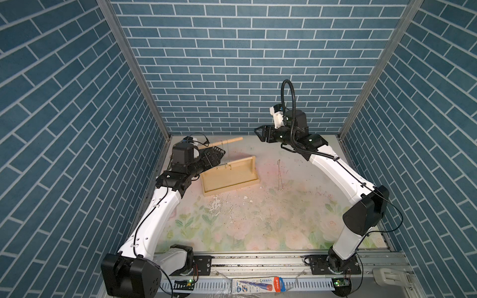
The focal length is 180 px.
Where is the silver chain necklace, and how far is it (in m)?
(280, 185), 0.999 m
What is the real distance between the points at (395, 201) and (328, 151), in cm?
55.0
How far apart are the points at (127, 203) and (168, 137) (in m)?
0.521
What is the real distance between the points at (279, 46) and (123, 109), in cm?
76.5
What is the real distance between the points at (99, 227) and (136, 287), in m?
0.450
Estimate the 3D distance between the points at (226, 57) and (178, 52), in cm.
22.3
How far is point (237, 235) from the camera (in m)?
0.833
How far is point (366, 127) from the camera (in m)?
1.025
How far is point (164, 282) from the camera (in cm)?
72.0
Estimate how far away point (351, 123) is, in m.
1.163
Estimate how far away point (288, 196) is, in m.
0.962
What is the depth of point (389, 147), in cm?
85.4
